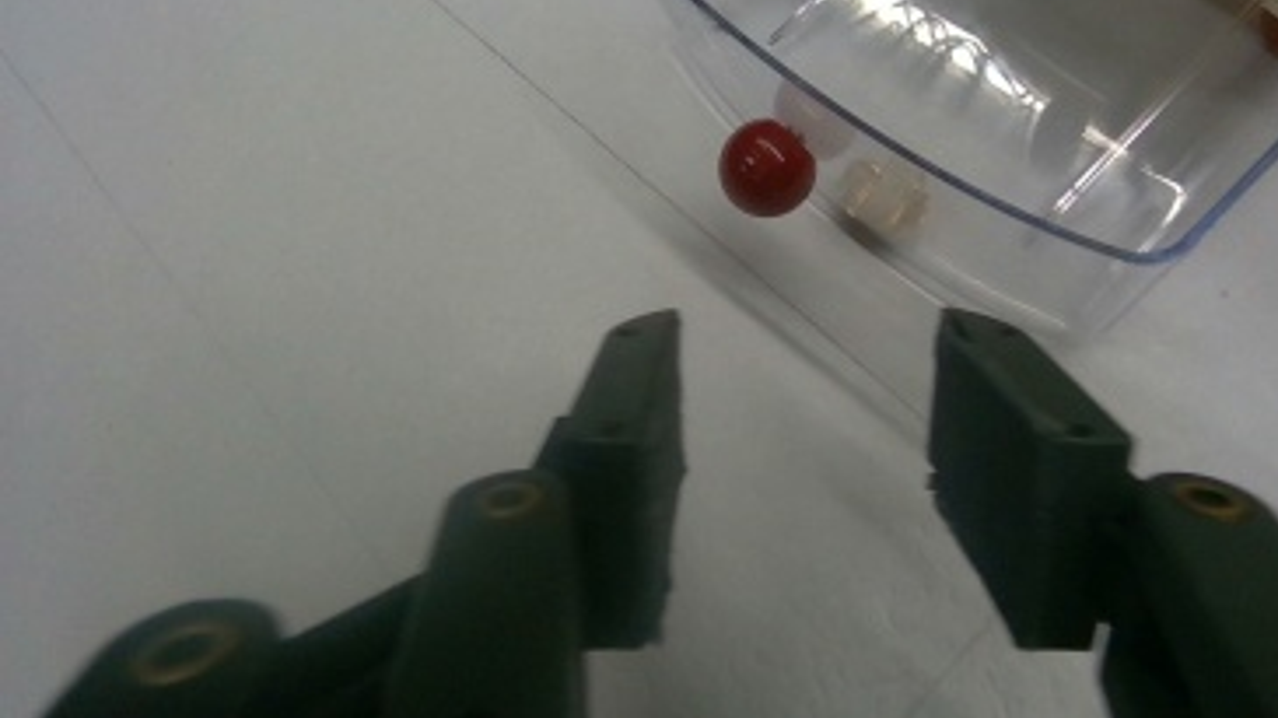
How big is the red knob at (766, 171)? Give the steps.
Actual span ~ 1.6 cm
Edge pixels: (766, 120), (766, 215)
Span in pixels = 215 - 120 = 95 px
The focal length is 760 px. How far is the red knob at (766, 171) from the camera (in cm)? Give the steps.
Distance from the camera = focal length * actual span / span in pixels = 760 * 1.6 / 95 = 12.8 cm
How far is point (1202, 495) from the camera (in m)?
0.07
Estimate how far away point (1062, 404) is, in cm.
7.7
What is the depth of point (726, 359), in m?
0.15
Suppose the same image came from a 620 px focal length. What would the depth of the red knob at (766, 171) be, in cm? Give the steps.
Distance from the camera = focal length * actual span / span in pixels = 620 * 1.6 / 95 = 10.4 cm
